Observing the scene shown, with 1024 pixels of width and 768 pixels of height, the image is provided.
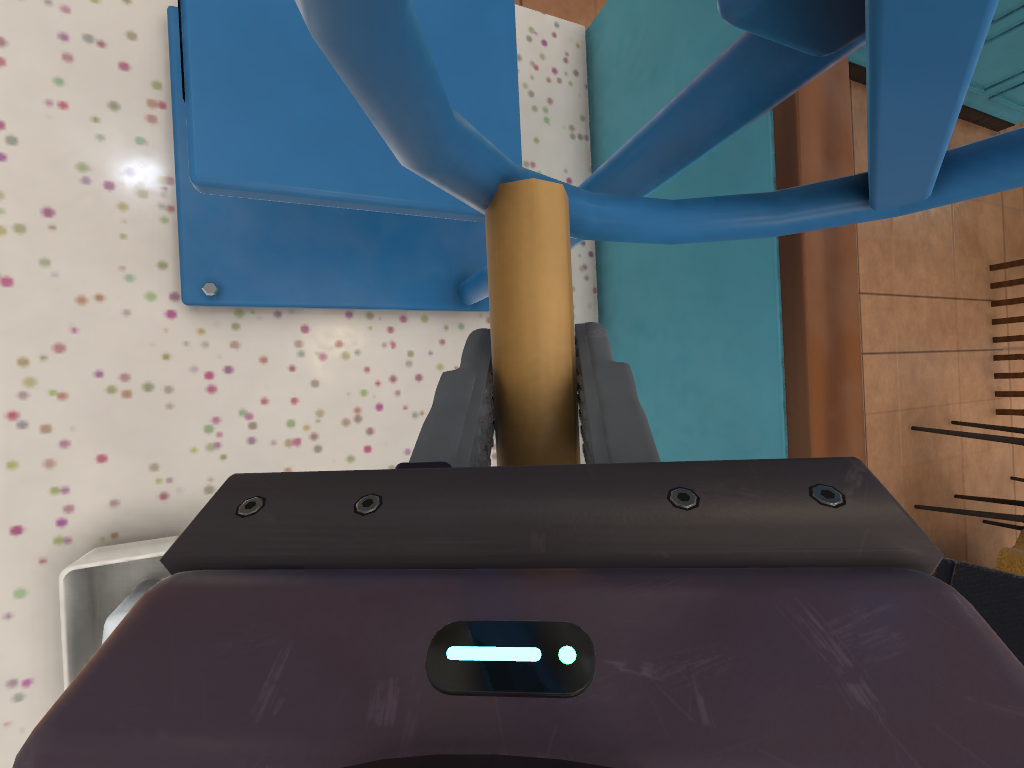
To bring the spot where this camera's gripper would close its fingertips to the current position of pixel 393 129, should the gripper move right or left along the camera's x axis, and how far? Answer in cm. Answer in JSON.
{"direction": "left", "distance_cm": 3.4}

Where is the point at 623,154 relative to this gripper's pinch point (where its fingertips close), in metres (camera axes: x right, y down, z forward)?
(0.045, -0.099, 0.054)

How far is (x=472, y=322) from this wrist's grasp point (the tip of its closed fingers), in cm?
38.6

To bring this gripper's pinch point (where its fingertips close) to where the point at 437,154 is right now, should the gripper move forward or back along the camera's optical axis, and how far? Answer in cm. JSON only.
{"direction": "back", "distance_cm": 5.9}

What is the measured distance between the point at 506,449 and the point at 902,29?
0.380 ft

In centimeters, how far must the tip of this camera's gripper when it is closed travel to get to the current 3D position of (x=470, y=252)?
39.3

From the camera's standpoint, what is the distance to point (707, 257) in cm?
43.8

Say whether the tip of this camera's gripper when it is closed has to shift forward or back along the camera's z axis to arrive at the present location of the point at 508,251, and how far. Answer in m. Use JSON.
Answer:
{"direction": "back", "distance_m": 0.037}

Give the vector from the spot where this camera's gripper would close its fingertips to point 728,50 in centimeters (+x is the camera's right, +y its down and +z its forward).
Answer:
(7.0, -10.9, 0.0)

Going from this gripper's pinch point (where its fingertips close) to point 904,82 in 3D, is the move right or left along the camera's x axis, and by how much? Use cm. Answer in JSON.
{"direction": "right", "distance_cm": 6.7}

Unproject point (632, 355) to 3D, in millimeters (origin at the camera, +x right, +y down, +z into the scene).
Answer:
(148, -35, 550)

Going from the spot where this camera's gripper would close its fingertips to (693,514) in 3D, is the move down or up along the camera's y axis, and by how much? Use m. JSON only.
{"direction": "down", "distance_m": 0.032}

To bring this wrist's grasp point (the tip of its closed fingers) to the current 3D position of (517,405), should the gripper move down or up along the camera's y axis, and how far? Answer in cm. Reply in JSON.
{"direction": "down", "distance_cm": 1.9}

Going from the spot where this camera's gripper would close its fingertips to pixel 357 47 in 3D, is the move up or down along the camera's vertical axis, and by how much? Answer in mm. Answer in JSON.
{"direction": "up", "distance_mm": 39}

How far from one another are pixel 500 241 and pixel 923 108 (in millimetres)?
98

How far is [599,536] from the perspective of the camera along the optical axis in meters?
0.064

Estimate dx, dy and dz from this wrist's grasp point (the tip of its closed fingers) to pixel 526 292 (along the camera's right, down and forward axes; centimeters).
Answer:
(-0.5, -1.3, -3.8)

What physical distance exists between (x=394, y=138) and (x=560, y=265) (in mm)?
54

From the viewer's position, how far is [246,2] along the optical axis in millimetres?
276

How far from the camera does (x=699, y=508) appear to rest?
0.067m
